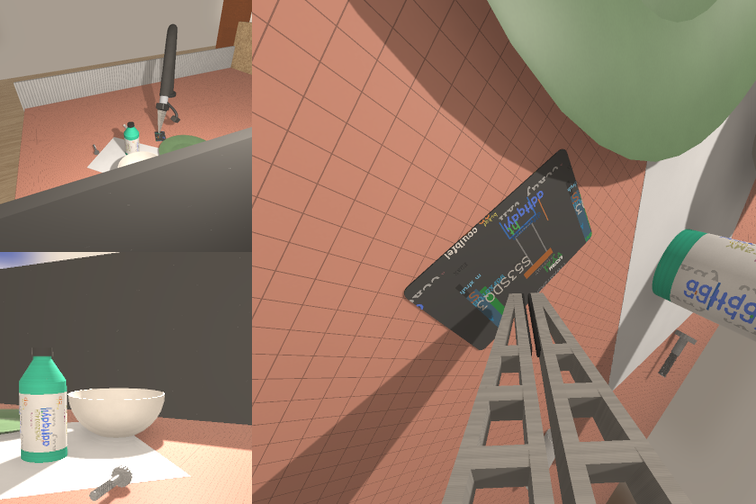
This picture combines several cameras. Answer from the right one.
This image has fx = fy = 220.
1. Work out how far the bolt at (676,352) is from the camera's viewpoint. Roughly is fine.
about 0.30 m
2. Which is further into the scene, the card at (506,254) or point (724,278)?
point (724,278)
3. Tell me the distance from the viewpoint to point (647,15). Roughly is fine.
about 0.09 m
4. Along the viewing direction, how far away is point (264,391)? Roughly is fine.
about 0.07 m
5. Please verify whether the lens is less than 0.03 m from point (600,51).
no
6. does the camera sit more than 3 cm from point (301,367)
yes
